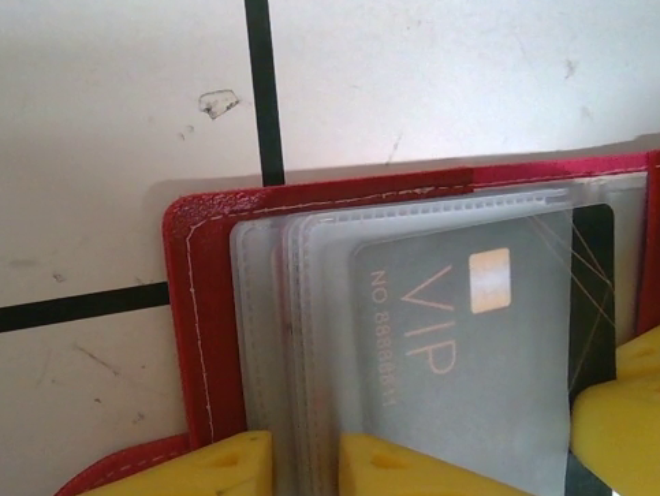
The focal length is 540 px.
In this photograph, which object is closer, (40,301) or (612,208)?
(40,301)

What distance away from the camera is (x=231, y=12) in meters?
0.09

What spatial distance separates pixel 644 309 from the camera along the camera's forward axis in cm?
12.2

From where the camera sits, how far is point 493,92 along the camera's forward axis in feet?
0.35

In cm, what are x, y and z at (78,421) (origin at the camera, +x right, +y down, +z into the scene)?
(-4.2, 2.9, 8.6)

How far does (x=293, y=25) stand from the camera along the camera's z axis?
0.296 feet

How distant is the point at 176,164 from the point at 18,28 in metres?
0.03

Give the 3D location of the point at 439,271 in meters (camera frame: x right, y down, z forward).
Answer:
(0.019, 0.004, 0.097)

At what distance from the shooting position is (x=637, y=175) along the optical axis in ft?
0.38

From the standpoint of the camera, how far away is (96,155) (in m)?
0.08

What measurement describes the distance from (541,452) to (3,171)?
0.11 metres

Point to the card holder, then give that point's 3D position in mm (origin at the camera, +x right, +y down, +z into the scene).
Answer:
[198,327], at (-21, 13, 87)

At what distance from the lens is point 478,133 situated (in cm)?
10.7

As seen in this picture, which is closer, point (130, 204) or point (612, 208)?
point (130, 204)

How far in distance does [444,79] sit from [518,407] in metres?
0.06

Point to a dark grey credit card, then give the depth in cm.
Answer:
(478,342), 10.2 cm

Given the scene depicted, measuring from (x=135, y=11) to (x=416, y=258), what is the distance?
0.197ft

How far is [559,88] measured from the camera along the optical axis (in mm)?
112

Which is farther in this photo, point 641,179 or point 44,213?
point 641,179
